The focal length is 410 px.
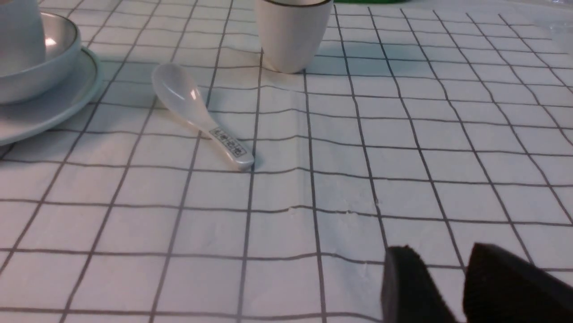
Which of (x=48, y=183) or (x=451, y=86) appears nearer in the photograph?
(x=48, y=183)

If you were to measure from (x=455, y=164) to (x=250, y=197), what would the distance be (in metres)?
0.18

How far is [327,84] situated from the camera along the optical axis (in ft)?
1.42

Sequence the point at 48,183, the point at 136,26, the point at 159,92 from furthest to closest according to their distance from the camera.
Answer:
the point at 136,26 > the point at 159,92 > the point at 48,183

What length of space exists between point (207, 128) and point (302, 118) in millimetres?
90

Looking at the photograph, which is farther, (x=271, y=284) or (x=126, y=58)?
(x=126, y=58)

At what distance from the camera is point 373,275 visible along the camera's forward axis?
0.866 feet

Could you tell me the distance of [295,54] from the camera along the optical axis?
419 mm

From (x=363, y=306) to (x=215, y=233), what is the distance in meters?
0.11

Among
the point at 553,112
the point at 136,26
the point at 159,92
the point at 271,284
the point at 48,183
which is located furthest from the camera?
the point at 136,26

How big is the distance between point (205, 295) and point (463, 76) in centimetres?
37.4

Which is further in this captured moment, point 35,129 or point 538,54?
point 538,54

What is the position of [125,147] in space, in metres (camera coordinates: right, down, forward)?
(-0.140, -0.018, 0.337)

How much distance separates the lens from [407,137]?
1.227ft

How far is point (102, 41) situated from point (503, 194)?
1.449ft

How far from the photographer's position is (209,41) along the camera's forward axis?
48.4cm

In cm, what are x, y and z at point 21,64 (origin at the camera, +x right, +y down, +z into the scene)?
(-23.2, -8.8, 34.5)

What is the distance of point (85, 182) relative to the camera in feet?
1.00

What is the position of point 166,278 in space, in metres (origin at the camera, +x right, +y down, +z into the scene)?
(-0.079, 0.068, 0.252)

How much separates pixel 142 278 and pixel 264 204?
0.10 meters

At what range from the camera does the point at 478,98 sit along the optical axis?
43.2 cm

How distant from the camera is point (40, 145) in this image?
0.33m

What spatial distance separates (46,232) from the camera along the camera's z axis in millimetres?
270
